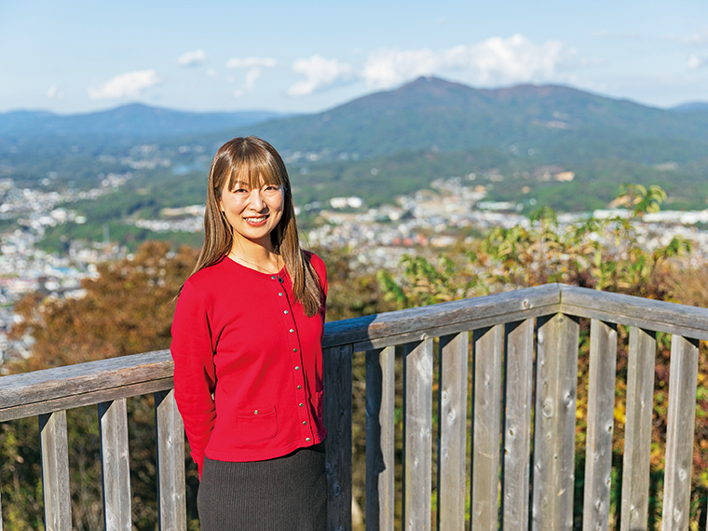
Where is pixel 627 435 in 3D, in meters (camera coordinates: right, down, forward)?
(0.90, 0.56, 2.13)

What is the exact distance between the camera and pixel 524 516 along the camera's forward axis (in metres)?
2.25

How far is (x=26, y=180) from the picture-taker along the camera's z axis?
183 ft

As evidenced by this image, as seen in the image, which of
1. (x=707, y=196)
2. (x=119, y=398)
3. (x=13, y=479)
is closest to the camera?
(x=119, y=398)

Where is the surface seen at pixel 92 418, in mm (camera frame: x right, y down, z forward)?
(-2527, 1482, 6254)

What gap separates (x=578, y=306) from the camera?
87.0 inches

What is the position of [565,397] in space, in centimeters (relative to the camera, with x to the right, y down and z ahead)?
(73, 46, 225)

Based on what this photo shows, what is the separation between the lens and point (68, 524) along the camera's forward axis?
1.47 meters

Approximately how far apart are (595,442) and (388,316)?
2.93ft

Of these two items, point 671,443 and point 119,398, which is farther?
point 671,443

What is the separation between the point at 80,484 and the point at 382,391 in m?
4.76

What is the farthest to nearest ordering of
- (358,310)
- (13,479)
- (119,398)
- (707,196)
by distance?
(707,196) > (358,310) > (13,479) > (119,398)

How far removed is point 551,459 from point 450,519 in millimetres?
438

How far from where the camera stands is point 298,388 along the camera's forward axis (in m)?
1.55

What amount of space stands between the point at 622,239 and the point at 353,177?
46.4 metres

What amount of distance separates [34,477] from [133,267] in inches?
141

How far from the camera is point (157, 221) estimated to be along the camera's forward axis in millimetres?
36344

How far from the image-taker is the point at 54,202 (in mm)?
45969

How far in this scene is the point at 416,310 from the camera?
6.48 feet

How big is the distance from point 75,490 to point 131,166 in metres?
63.2

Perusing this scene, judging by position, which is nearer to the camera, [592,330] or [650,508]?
[592,330]

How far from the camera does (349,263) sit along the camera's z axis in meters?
8.70

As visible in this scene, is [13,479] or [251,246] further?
[13,479]
